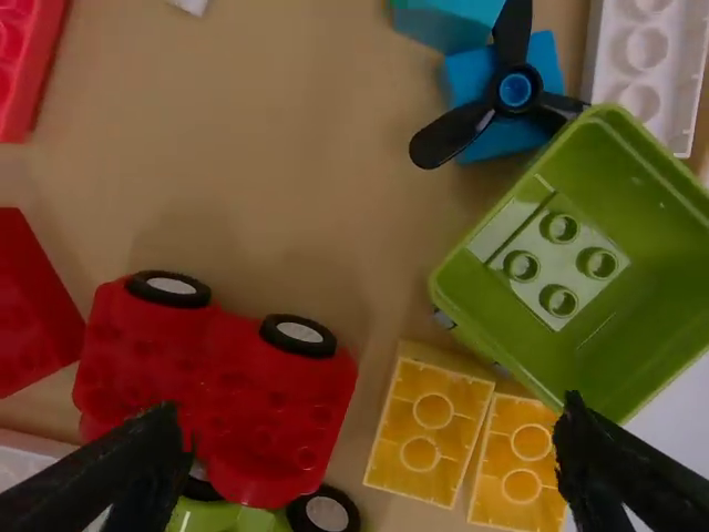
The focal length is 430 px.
**Question:** open gripper how much for the yellow block at pixel (439, 396)? A rough figure will do. Spell it out.
**Answer:** thirty-one millimetres

**Question:** From end to end, how long is the yellow block at pixel (439, 396)? A rough figure will do. Spell it out.
**Answer:** forty-nine millimetres

**Question:** Give me the direct distance from the yellow block at pixel (439, 396) to the black wheel at pixel (168, 288). A rough figure will do. Spell it out.
**Answer:** ninety-nine millimetres

**Question:** hey which is further back, the black wheel at pixel (168, 288) or the black propeller
**Answer:** the black wheel

